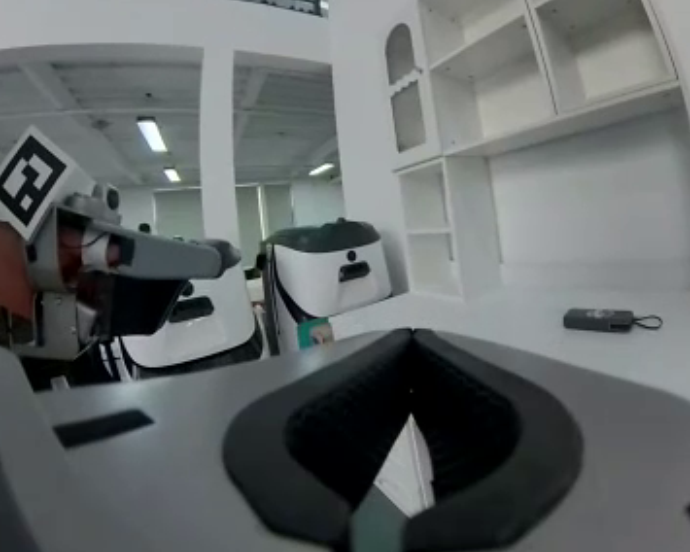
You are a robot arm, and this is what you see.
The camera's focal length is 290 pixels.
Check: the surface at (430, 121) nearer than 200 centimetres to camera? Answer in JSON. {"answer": true}
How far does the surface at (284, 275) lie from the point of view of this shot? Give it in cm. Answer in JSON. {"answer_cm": 144.6}
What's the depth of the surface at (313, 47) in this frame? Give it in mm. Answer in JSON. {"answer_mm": 1897}
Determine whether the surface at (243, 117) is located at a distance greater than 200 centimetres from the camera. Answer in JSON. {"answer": true}
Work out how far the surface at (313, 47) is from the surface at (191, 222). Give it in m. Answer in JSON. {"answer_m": 4.701}
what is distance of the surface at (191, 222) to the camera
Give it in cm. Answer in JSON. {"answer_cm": 565.9}
